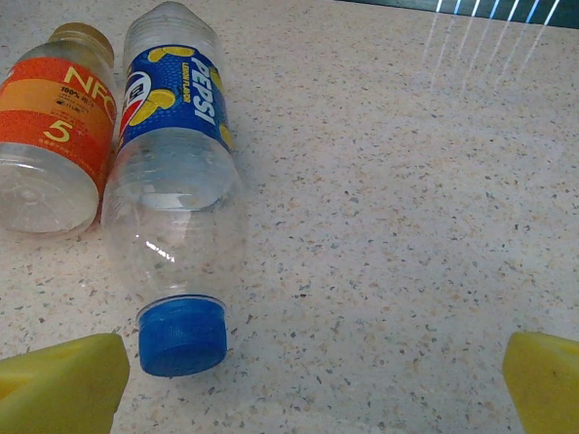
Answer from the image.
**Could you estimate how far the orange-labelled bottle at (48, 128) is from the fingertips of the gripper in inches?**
6.4 inches

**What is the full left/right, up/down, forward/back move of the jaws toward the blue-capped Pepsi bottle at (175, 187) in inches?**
2.2 inches left, 0.5 inches up, 3.0 inches forward

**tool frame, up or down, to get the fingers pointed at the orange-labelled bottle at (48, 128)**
up

